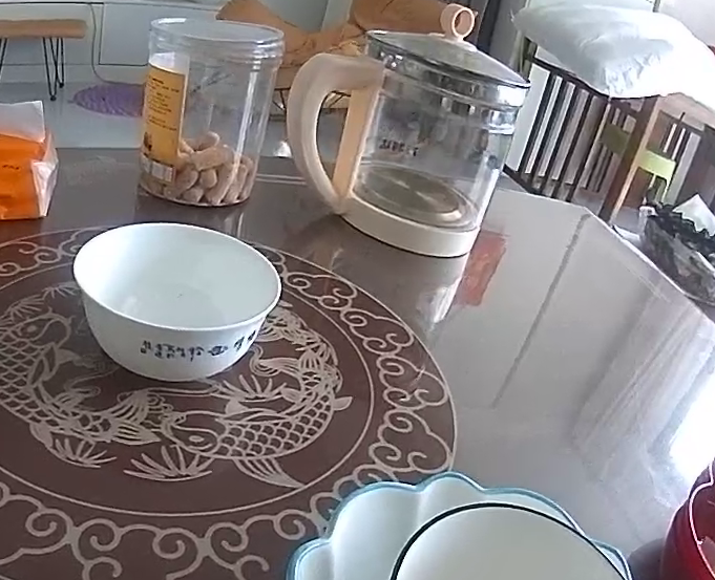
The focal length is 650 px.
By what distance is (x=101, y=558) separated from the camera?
23.7cm

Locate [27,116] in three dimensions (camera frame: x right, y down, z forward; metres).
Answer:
(-0.237, -0.142, 0.433)

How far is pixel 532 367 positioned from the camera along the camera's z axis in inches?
18.90

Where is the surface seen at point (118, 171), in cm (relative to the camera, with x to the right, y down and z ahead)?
(-21.9, -11.9, 57.8)

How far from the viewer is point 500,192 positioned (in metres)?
0.845

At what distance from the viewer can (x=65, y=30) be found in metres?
2.267

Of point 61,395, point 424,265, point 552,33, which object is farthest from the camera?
point 552,33

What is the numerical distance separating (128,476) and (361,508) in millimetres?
116

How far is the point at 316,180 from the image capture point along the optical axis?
566mm

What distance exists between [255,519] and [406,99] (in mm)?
378

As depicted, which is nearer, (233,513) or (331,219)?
(233,513)

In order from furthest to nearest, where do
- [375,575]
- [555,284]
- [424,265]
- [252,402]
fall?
1. [555,284]
2. [424,265]
3. [252,402]
4. [375,575]

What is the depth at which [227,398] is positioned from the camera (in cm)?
34.7

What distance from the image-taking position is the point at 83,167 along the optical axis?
56.9 centimetres

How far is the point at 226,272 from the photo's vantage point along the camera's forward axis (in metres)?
0.379

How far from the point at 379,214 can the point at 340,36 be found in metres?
2.030

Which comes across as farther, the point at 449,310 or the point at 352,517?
the point at 449,310

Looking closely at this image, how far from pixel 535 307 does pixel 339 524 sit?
15.18 inches

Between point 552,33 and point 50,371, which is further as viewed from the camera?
point 552,33

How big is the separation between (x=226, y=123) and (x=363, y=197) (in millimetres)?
139

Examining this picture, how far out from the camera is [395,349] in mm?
440

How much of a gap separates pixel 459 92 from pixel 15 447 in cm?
42.9

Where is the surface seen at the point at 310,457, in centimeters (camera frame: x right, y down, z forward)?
(-2.4, 8.7, 32.7)
